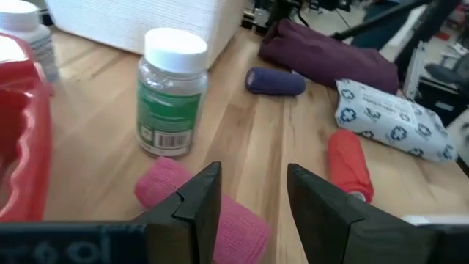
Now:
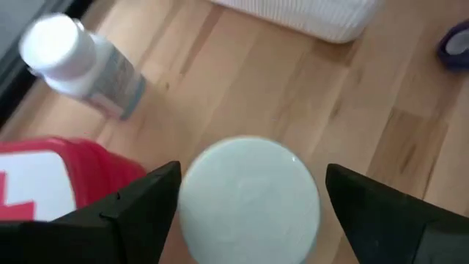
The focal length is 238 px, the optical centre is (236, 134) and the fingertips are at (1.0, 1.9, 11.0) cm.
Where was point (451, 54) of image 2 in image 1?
[249, 84]
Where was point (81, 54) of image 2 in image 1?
[30, 19]
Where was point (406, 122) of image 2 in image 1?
[236, 108]
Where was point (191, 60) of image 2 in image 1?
[99, 72]
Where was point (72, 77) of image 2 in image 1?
[18, 29]
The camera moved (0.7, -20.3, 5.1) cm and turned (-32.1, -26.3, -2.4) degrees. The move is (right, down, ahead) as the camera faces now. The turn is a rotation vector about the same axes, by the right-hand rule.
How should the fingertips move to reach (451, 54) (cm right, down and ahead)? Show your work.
Same point in image 1: (249, 84)
Lens distortion: small
Without the rotation = (249, 84) rotated by (32.1, 26.3, 2.4) degrees = (414, -125)
Parallax in y = -125 - 54 = -179 px
Pixels from centre = -125 - 134 = -259 px
Depth = (focal length * move down - pixels from centre * move ahead) / parallax = (238 * (-20.3) - (-259) * 5.1) / (-179) = (-4831.4 - (-1320.9)) / (-179) = -3510.5 / (-179) = 19.6 cm
Right of the camera: about 17.9 cm
Down from the camera: about -6.6 cm
From the fingertips = (right, down, depth) - fingertips = (17.9, -6.6, 19.6) - (1.0, 1.9, 11.0) = (16.9, -8.5, 8.6) cm
Is that point where the fingertips would close? no
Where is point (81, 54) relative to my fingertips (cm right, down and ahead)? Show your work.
Same point in image 1: (30, 19)
Lens distortion: small
Without the rotation = (30, 19) rotated by (32.1, 26.3, 2.4) degrees = (128, -161)
Parallax in y = -161 - 54 = -215 px
Pixels from centre = -161 - 134 = -295 px
Depth = (focal length * move down - pixels from centre * move ahead) / parallax = (238 * (-20.3) - (-295) * 5.1) / (-215) = (-4831.4 - (-1504.5)) / (-215) = -3326.9 / (-215) = 15.5 cm
Right of the camera = (x - centre x) * depth / focal length = (81 - 236) * 15.5 / 238 = -10.1 cm
Down from the camera = (y - centre y) * depth / focal length = (54 - 134) * 15.5 / 238 = -5.2 cm
From the fingertips = (right, down, depth) - fingertips = (-10.1, -5.2, 15.5) - (1.0, 1.9, 11.0) = (-11.1, -7.1, 4.5) cm
Is that point where the fingertips would close? no
